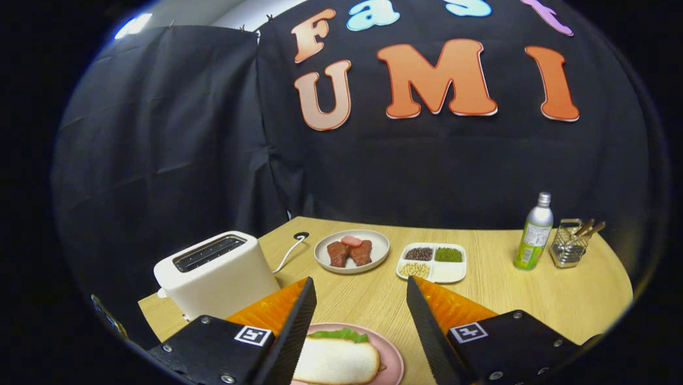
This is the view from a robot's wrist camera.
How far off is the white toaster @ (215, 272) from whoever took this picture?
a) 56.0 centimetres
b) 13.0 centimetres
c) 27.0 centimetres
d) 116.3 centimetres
c)
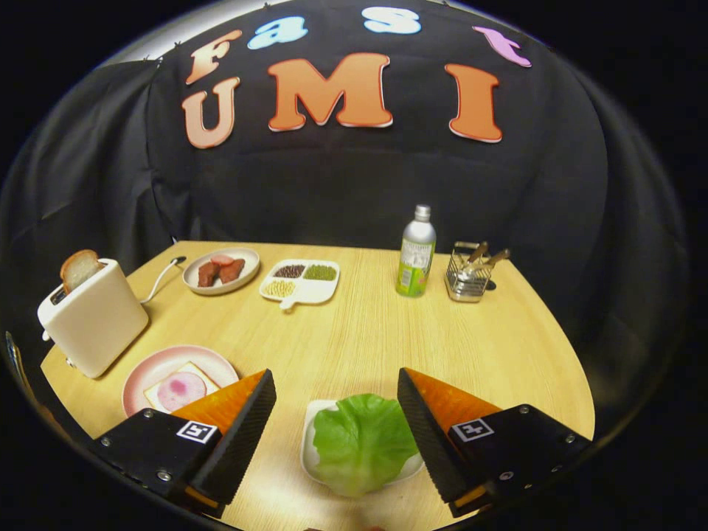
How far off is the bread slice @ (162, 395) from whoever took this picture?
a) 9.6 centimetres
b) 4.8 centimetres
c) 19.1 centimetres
c)
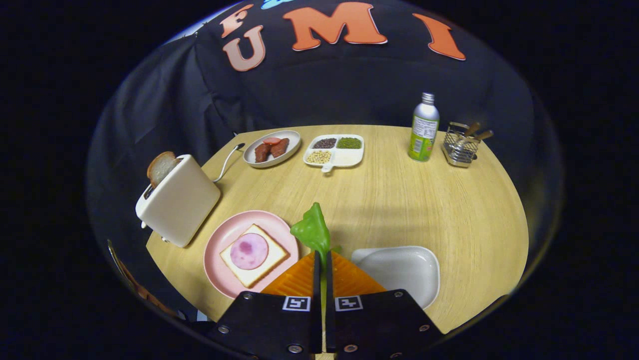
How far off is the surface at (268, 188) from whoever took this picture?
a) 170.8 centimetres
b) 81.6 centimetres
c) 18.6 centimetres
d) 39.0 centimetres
d)
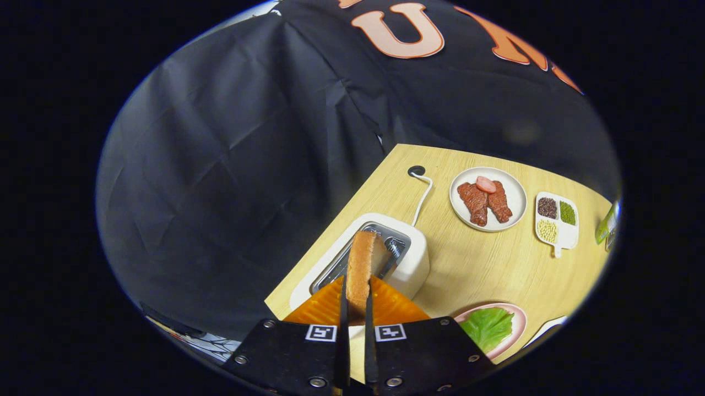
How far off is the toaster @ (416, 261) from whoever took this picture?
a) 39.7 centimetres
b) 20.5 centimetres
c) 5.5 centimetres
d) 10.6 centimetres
b)
